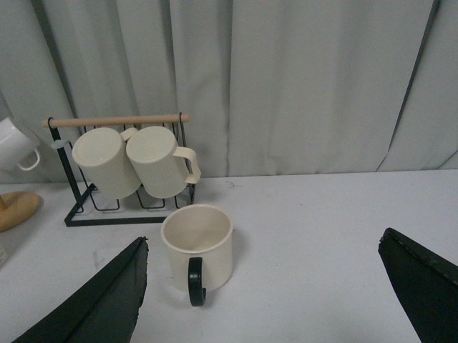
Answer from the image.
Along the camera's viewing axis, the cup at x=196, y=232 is forty-four centimetres out.
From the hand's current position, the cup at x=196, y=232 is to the left.
